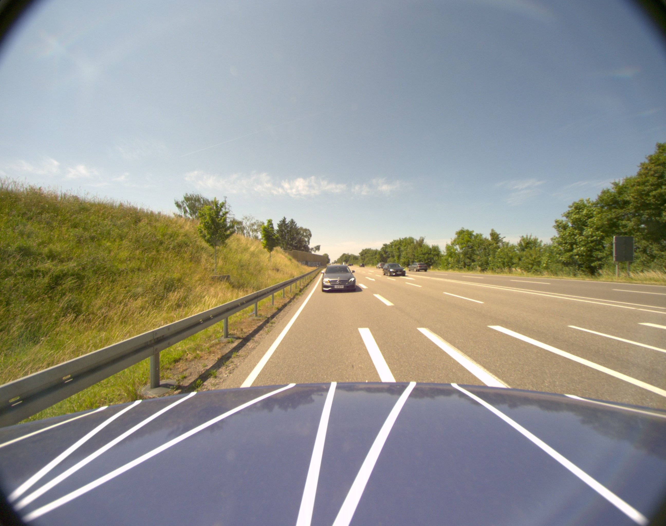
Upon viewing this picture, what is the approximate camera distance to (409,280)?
20.6 m

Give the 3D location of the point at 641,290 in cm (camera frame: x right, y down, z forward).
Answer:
(1473, 120, 1123)

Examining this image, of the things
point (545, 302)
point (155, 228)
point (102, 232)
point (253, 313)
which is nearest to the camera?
point (253, 313)

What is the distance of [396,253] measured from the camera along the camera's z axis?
224ft

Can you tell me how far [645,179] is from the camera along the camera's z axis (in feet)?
50.1

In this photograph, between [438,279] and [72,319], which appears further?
[438,279]

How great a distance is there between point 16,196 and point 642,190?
112 ft

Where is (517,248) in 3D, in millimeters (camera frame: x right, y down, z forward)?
(22948, -2138, 29370)

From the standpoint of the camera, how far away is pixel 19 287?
7.61 metres

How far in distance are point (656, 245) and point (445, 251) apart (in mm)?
25750

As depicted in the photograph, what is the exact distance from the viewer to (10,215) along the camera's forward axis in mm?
9678

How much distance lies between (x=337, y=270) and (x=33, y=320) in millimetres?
11905

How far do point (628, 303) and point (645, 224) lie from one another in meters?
13.6

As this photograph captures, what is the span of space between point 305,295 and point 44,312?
30.2ft

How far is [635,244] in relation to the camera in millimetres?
16990

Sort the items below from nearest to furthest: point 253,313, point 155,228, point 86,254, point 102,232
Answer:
point 253,313 < point 86,254 < point 102,232 < point 155,228

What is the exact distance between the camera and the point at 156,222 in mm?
15762

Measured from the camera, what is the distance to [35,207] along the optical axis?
1059cm

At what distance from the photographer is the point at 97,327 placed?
817 centimetres

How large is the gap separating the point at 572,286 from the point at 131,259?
78.6ft

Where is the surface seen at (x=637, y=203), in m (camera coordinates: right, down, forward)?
(20.09, -4.14, 15.51)

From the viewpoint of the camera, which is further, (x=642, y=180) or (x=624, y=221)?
(x=624, y=221)

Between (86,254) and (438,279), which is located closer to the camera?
(86,254)
